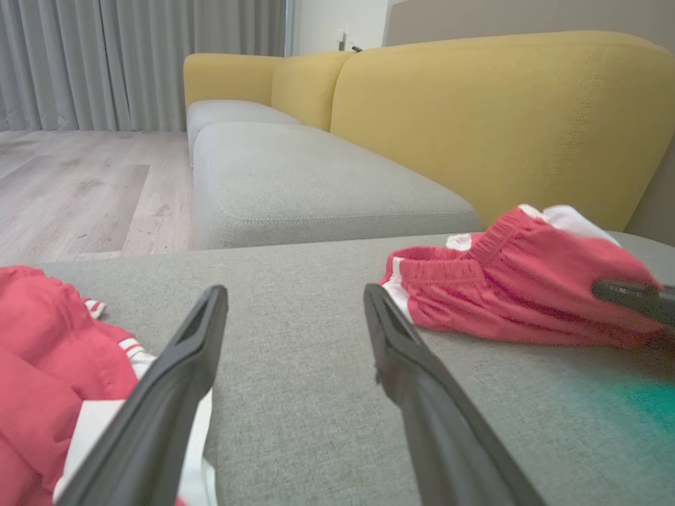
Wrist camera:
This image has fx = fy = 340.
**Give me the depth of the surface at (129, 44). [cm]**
273.2 cm.

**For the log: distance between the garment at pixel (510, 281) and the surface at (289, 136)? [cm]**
99.0 cm.

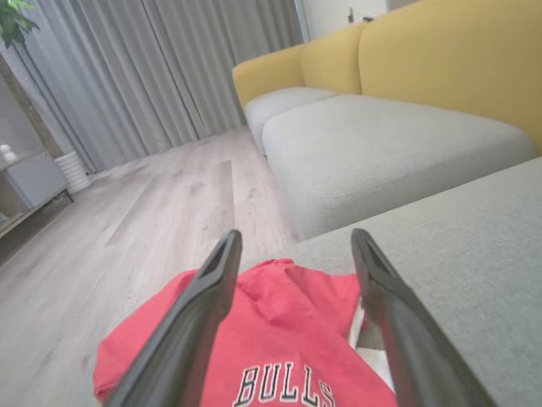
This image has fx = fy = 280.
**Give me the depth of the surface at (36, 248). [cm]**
181.4 cm.

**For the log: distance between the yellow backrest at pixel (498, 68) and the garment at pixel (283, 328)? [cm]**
88.6 cm.

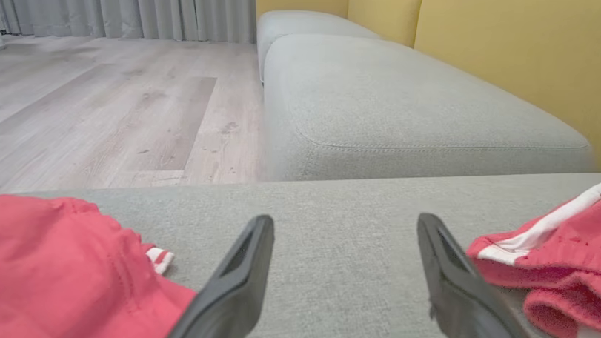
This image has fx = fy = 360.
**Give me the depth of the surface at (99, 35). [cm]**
326.7 cm.

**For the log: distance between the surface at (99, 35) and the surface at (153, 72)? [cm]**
140.7 cm.

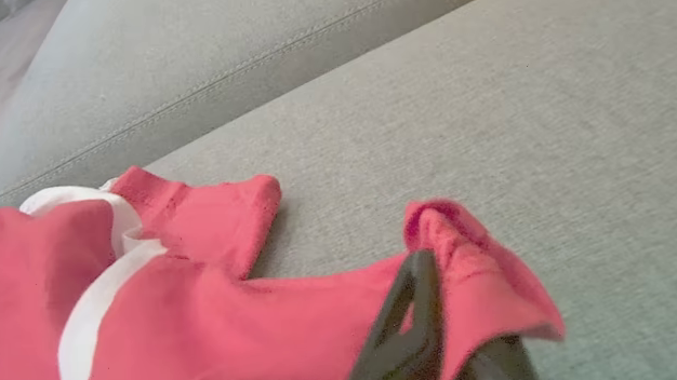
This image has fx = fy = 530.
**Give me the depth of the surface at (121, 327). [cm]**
15.7 cm.

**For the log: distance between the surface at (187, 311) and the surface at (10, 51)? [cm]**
293.0 cm.

